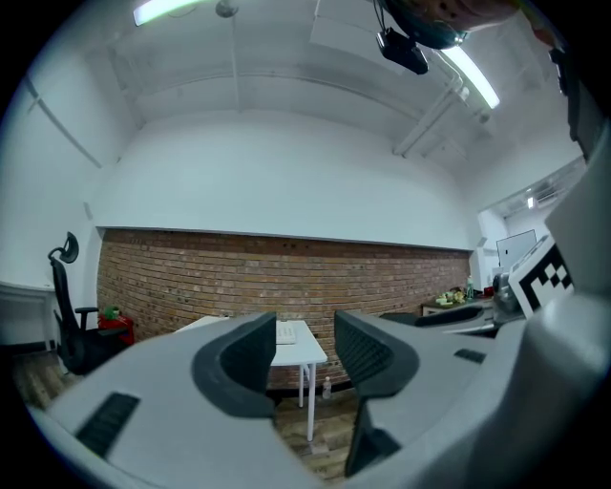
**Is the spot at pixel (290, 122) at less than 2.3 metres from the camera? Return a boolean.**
true

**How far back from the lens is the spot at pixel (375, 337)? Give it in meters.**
0.07 metres

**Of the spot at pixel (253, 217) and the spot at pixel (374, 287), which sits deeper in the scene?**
the spot at pixel (374, 287)

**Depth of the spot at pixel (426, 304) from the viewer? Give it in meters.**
1.29 metres

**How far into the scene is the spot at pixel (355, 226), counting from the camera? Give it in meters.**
1.21 metres

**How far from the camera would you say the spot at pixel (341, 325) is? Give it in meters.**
0.10 metres

